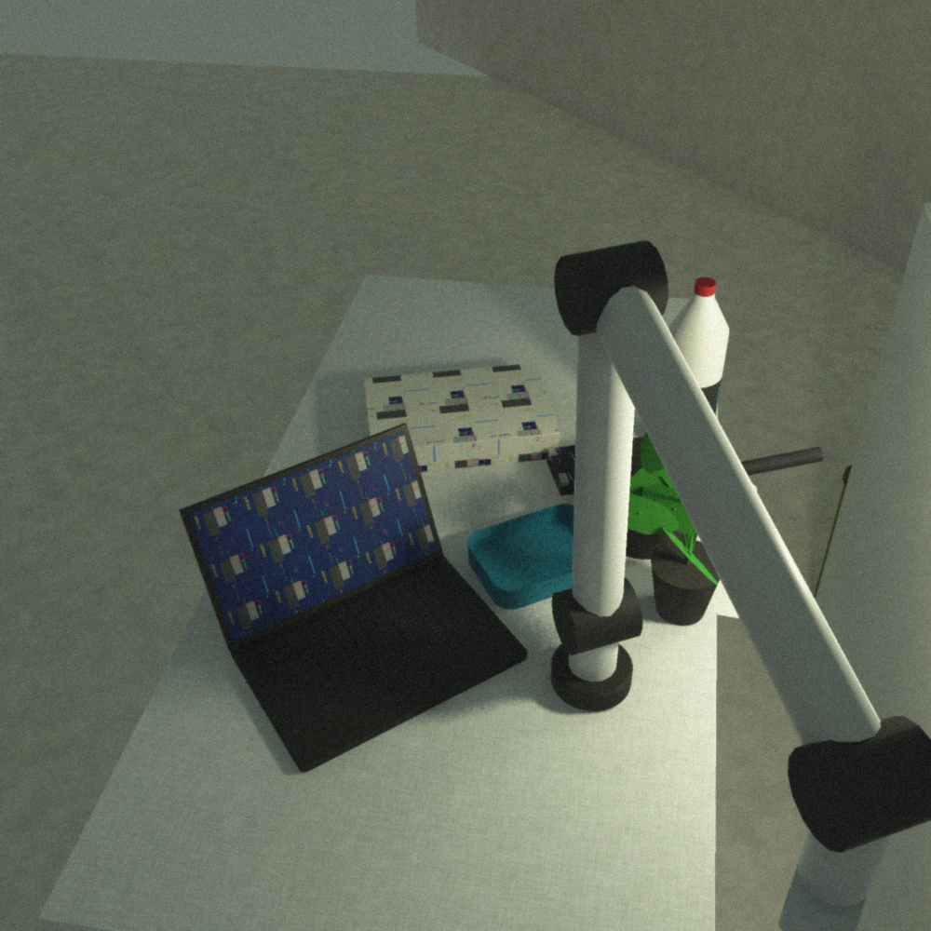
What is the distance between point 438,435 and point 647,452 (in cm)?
47.6

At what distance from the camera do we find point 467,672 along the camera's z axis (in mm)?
1386

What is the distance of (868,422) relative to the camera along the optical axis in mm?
2194

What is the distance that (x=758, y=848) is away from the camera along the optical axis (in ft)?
7.31

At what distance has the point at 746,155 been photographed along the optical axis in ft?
14.65

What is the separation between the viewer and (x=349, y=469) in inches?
57.69

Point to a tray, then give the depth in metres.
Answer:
(525,557), 1.560 metres

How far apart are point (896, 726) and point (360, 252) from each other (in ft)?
12.03

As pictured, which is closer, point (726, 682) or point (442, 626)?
point (442, 626)

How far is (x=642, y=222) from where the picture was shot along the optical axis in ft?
14.42

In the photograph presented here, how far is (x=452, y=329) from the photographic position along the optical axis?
2046 millimetres

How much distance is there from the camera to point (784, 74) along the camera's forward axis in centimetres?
415.1

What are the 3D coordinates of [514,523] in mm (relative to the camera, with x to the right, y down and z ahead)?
(72, 86, 1581)

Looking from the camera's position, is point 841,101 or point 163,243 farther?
point 163,243

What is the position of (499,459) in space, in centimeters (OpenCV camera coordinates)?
(5.5, -1.0, 172.3)

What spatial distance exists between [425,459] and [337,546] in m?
0.28

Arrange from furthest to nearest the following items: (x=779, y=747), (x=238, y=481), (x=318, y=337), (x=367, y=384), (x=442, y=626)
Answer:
(x=318, y=337) > (x=238, y=481) > (x=779, y=747) > (x=367, y=384) > (x=442, y=626)

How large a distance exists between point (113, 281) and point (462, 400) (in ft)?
9.03
